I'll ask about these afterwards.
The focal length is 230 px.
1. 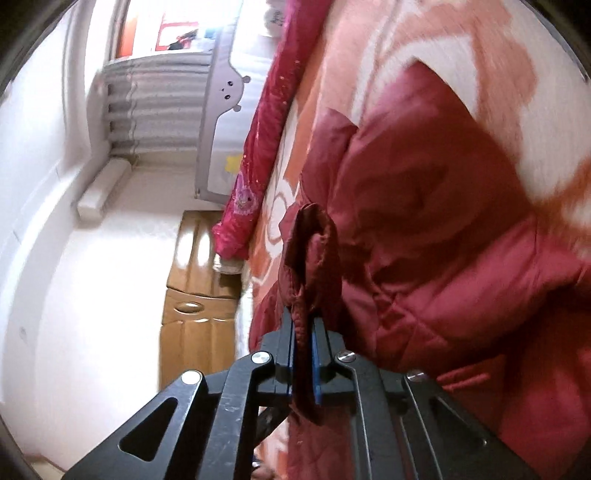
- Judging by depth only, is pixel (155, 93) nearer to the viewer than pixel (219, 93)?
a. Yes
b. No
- b. No
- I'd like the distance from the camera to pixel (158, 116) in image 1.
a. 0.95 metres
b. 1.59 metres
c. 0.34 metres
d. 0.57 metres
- b. 1.59 metres
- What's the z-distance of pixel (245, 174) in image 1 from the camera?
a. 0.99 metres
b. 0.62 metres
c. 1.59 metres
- a. 0.99 metres
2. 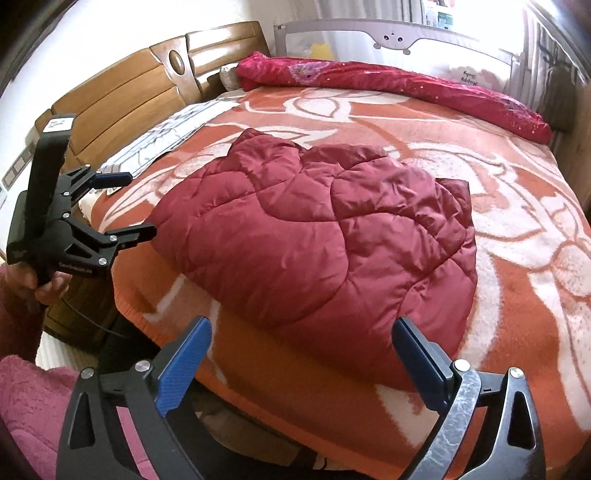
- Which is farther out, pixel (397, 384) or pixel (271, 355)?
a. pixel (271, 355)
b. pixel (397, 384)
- a. pixel (271, 355)
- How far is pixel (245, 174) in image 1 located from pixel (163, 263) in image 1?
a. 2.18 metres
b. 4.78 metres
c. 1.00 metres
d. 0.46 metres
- c. 1.00 metres
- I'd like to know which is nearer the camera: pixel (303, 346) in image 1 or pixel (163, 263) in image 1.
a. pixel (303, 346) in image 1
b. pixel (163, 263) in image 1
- a. pixel (303, 346) in image 1
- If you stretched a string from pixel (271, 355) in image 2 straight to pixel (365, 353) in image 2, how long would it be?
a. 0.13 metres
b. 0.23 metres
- a. 0.13 metres
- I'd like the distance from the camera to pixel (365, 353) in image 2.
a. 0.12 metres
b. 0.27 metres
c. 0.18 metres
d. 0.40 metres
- c. 0.18 metres
